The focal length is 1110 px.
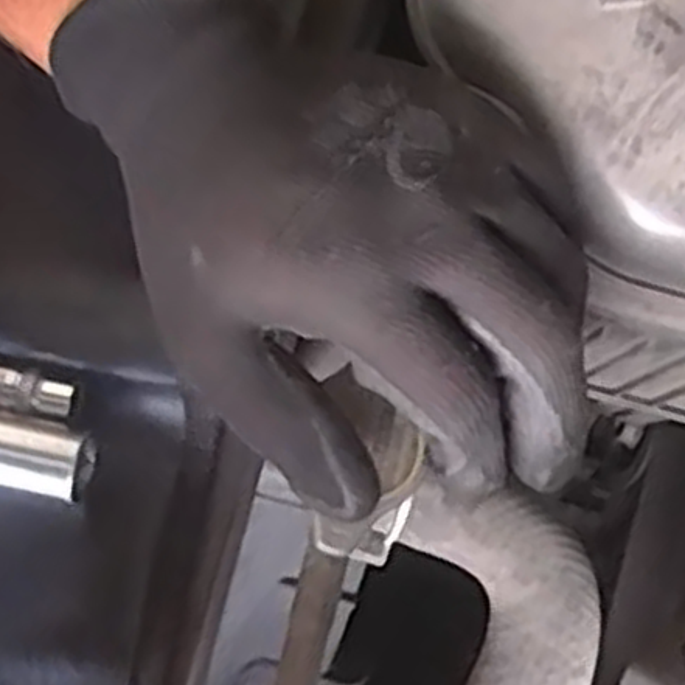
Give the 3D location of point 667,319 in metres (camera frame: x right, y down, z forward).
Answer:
(0.100, -0.007, 0.345)

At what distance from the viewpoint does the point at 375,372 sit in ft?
0.90

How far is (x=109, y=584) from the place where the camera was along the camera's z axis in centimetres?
33.2

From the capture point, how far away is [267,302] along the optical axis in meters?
0.28

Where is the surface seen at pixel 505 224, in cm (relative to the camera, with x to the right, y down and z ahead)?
(4.2, -3.0, 28.4)

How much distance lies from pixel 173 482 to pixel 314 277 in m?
0.10

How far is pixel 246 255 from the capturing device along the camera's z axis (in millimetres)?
278

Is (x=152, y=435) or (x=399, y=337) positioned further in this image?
(x=152, y=435)

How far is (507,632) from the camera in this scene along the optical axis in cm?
41.5

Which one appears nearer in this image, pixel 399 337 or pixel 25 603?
pixel 399 337

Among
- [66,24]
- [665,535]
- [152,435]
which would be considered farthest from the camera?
[665,535]

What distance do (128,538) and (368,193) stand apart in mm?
133

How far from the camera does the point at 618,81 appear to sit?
314mm

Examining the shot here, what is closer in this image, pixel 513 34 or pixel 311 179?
pixel 311 179

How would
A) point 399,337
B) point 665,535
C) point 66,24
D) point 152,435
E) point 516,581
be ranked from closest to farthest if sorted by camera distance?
point 399,337, point 66,24, point 152,435, point 516,581, point 665,535

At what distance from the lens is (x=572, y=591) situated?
41.3 cm

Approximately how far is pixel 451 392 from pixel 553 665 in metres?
0.18

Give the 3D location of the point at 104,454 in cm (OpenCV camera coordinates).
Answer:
(-7.2, 3.4, 33.7)

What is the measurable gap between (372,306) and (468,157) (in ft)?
0.16

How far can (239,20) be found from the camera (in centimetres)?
30.9

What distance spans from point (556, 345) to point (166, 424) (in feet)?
0.41

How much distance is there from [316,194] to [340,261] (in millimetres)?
20

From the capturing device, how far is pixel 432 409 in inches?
10.75
